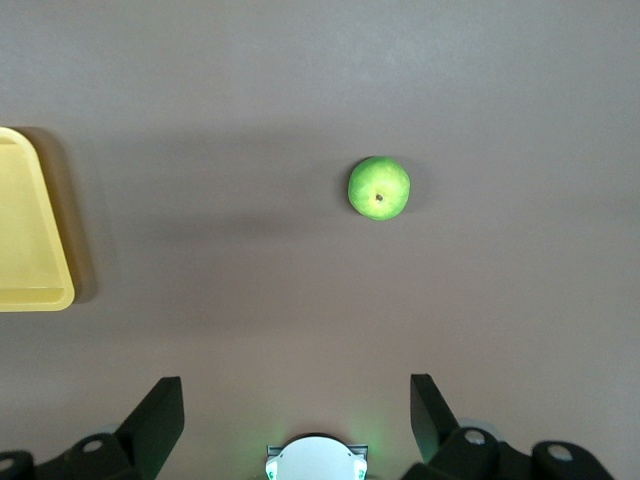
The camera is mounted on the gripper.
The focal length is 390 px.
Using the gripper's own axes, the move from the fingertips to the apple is 8.2cm to the right, 9.5cm up and 31.7cm forward.
